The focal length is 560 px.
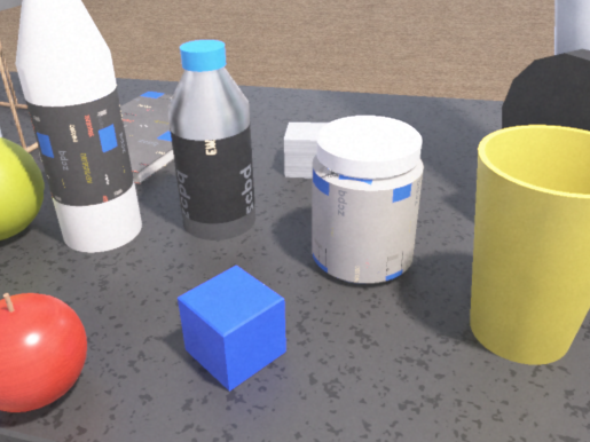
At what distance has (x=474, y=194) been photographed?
0.48 meters

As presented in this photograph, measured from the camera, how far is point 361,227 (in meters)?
0.35

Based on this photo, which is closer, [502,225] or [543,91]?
[502,225]

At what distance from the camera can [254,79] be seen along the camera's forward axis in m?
2.64

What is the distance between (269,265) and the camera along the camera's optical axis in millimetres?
399

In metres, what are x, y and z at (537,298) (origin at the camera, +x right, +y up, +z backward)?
(0.122, -0.039, -0.290)

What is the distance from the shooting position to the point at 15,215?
0.40 meters

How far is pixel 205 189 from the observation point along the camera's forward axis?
1.317ft

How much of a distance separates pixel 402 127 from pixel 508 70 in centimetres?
257.4

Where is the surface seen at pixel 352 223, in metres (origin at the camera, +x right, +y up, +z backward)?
(0.035, -0.002, -0.349)

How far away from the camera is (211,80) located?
0.37 metres

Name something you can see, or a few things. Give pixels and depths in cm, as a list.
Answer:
- bottle (211, 145): 38.3 cm
- block (300, 148): 49.1 cm
- jar (366, 198): 33.8 cm

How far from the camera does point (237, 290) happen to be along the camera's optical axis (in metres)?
0.31

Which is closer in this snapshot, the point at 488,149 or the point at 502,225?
the point at 502,225

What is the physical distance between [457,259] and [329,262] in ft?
0.31

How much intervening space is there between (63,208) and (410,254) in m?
0.24

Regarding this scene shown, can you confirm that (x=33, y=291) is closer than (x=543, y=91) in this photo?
No

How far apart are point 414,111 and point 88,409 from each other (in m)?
0.47
